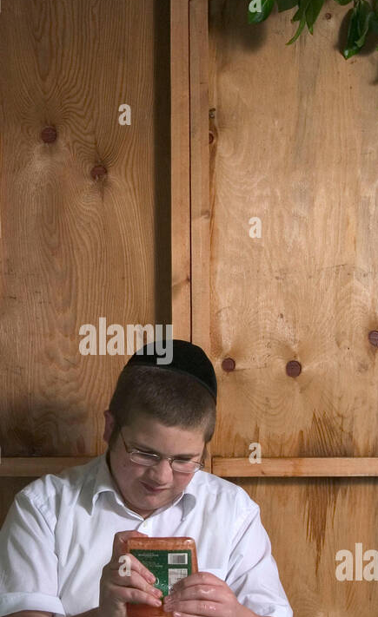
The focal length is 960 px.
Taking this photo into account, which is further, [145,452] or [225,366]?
[225,366]

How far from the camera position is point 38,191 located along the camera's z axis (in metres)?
2.66

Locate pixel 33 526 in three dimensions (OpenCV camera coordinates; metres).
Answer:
(-0.35, 0.50, 2.13)

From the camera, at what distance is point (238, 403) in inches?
104

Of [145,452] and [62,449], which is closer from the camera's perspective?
[145,452]

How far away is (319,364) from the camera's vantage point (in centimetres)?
268

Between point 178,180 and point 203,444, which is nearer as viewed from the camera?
point 203,444

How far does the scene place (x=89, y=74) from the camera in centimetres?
271

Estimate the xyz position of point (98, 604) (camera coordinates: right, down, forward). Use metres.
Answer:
(-0.19, 0.62, 1.95)

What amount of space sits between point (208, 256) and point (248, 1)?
727 mm

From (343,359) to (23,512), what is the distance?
1.03 m

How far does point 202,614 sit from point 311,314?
1.18 meters

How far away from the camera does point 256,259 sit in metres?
2.70

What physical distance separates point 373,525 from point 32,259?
120 centimetres

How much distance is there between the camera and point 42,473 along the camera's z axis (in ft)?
8.32

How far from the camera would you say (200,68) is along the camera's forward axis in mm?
2695

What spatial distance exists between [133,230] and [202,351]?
18.8 inches

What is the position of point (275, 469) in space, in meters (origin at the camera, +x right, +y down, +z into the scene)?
(0.24, 0.44, 2.59)

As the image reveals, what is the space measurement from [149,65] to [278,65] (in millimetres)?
361

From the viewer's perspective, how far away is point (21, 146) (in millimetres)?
2664

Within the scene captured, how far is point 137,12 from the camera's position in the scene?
108 inches
